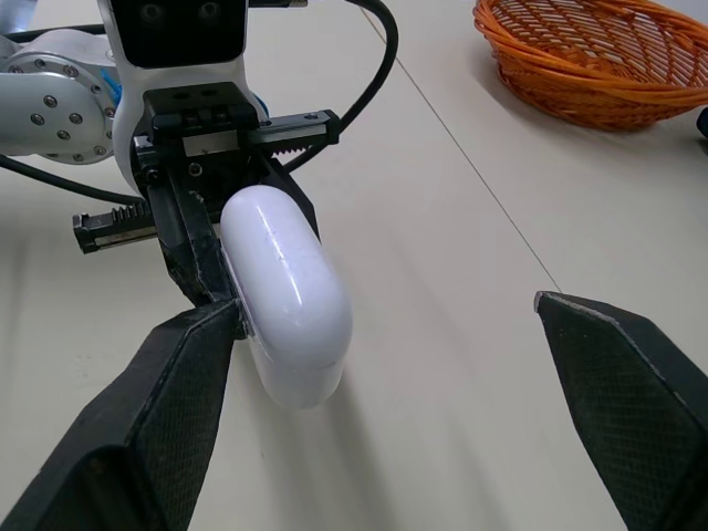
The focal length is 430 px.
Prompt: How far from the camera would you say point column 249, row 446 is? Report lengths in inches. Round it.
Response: 8 inches

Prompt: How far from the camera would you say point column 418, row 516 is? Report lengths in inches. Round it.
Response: 8 inches

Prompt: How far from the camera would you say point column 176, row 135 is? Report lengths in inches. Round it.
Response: 6 inches

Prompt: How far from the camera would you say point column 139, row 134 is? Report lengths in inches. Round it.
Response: 7 inches

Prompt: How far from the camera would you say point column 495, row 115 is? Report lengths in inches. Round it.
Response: 18 inches

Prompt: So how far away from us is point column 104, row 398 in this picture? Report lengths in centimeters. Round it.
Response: 6 centimeters

